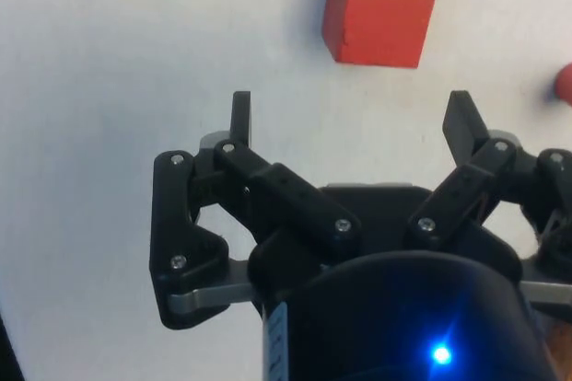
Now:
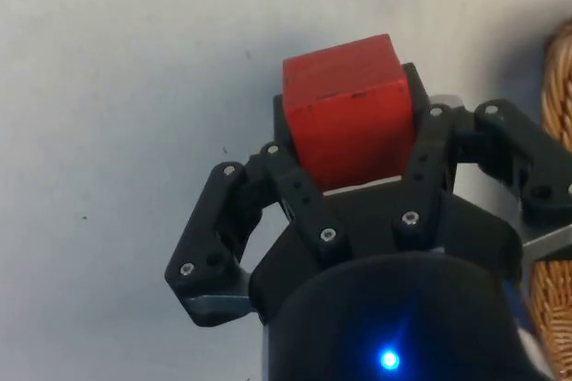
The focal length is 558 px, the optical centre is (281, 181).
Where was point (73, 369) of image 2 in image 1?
[124, 370]
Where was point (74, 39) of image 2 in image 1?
[301, 91]
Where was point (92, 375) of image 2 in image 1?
[139, 378]
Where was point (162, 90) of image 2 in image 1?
[345, 148]
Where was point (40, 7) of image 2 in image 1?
[289, 61]
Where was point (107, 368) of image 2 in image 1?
[157, 374]
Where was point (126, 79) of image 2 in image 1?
[323, 132]
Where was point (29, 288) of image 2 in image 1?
[132, 286]
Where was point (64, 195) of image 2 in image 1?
[216, 212]
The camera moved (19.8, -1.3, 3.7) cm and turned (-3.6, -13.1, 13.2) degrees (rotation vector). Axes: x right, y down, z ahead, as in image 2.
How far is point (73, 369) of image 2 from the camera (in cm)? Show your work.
In image 1: (124, 370)
Lens distortion: small
Corrected for the turn = (124, 370) rotated by (3.6, 13.1, -13.2) degrees = (297, 342)
Parallax in x = 297 - 73 = 224 px
Pixels from centre = 297 - 281 = 16 px
Depth = (focal length * move right - pixels from centre * move ahead) / parallax = (558 * 19.8 - 16 * 3.7) / 224 = (11048.4 - 59.2) / 224 = 10989.2 / 224 = 49.1 cm
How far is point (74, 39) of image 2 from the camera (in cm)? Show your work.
In image 1: (301, 91)
Lens distortion: small
Corrected for the turn = (301, 91) rotated by (3.6, 13.1, -13.2) degrees = (405, 34)
Parallax in x = 405 - 74 = 331 px
Pixels from centre = 405 - 281 = 124 px
Depth = (focal length * move right - pixels from centre * move ahead) / parallax = (558 * 19.8 - 124 * 3.7) / 331 = (11048.4 - 458.8) / 331 = 10589.6 / 331 = 32.0 cm
